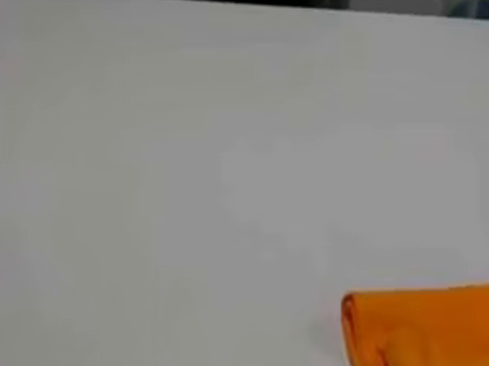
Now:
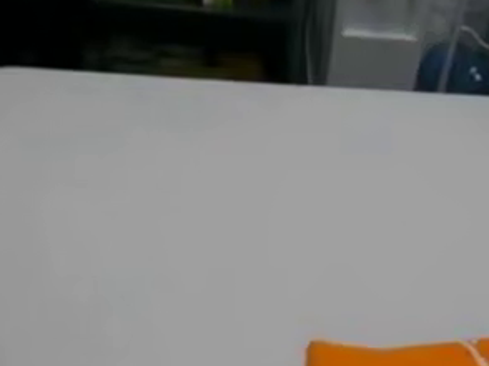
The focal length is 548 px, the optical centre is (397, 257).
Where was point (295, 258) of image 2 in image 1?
[230, 157]
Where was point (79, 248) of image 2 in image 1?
[10, 141]
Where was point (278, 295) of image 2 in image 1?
[205, 188]
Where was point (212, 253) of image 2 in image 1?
[144, 150]
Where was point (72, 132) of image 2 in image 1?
[26, 41]
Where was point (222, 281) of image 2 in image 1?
[149, 175]
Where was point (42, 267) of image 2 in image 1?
out of view
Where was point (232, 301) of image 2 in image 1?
[155, 192]
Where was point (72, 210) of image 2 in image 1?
[11, 108]
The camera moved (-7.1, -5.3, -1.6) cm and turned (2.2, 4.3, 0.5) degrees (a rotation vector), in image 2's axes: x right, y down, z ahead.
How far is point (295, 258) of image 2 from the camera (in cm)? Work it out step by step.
Same point in image 1: (230, 157)
Lens distortion: small
With the camera's turn undone = (230, 157) rotated by (-2.2, -4.3, -0.5) degrees = (184, 178)
Parallax in x = 184 - 295 = -111 px
Pixels from centre = 184 - 397 = -213 px
Depth = (focal length · move right - pixels from centre · move ahead) / parallax = (548 · (-7.1) - (-213) · (-1.6)) / (-111) = (-3890.8 - 340.8) / (-111) = -4231.6 / (-111) = 38.1 cm
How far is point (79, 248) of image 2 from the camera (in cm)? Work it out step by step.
Same point in image 1: (10, 141)
Lens distortion: small
With the camera's turn undone = (10, 141) rotated by (-2.2, -4.3, -0.5) degrees = (-53, 160)
Parallax in x = -53 - 79 = -132 px
Pixels from centre = -53 - 397 = -450 px
Depth = (focal length · move right - pixels from centre · move ahead) / parallax = (548 · (-7.1) - (-450) · (-1.6)) / (-132) = (-3890.8 - 720) / (-132) = -4610.8 / (-132) = 34.9 cm
